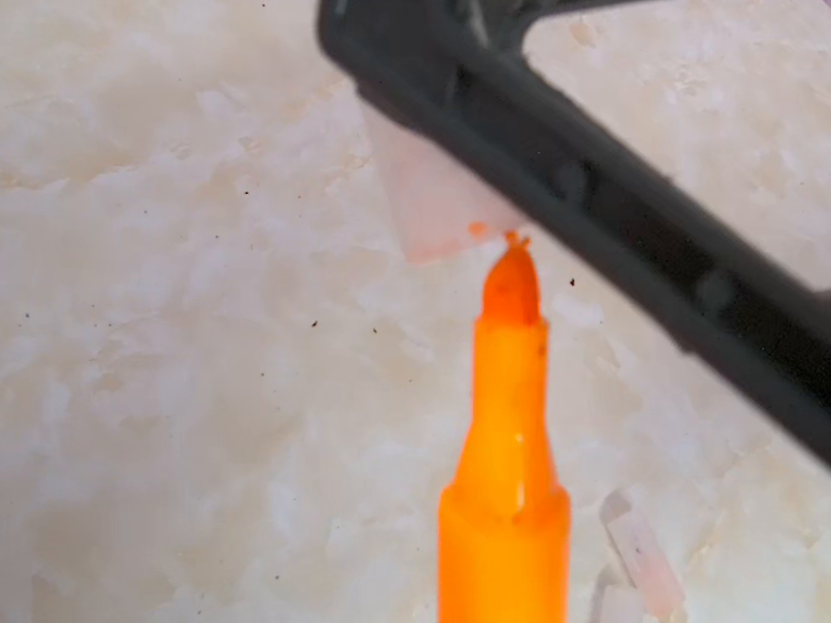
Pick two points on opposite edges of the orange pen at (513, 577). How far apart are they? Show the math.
Physical size ≈ 1.3 cm
Endpoints: (439, 577), (567, 578)
Apparent size = √((567 − 439)² + (578 − 577)²) = 128 px
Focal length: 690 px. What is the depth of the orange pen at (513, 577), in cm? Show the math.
Depth = focal length × physical size / apparent size = 690 × 1.3 / 128 = 7.0 cm
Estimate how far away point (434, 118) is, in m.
0.064
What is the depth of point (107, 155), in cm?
28.4
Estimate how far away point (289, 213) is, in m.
0.298
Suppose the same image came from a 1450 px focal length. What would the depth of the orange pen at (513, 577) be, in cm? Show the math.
Depth = focal length × physical size / apparent size = 1450 × 1.3 / 128 = 14.7 cm
